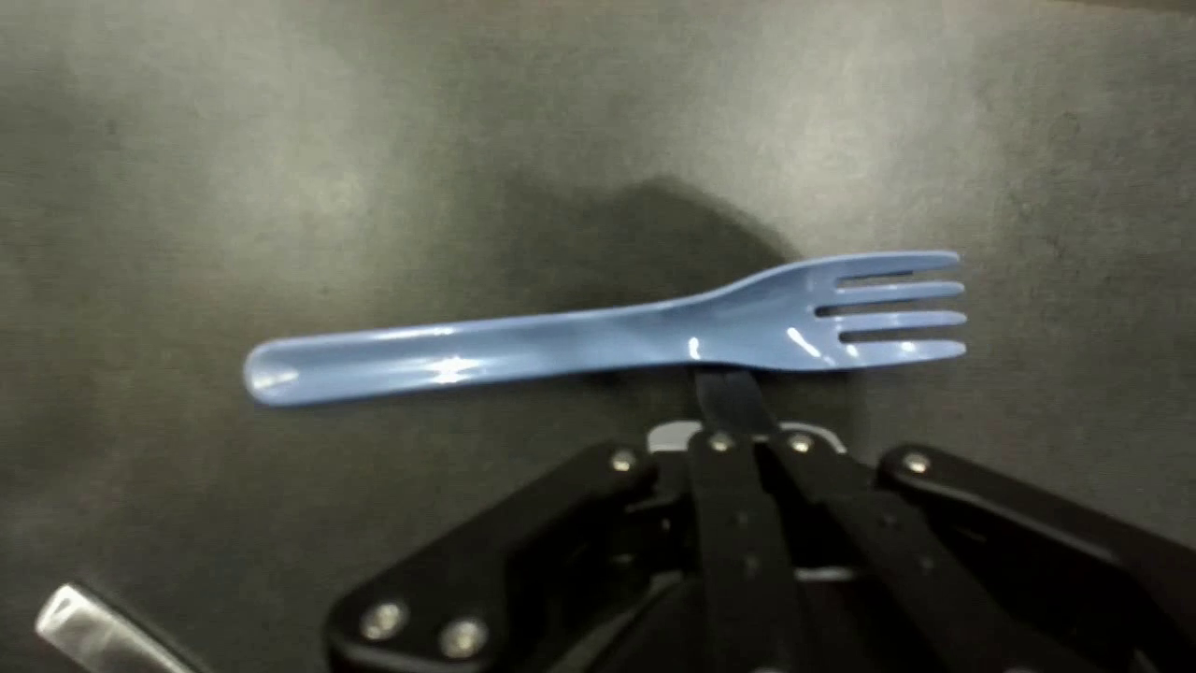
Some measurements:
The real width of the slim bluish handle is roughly 0.015 metres.
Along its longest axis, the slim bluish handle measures 0.115 metres.
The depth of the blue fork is 0.166 metres.
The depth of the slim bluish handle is 0.181 metres.
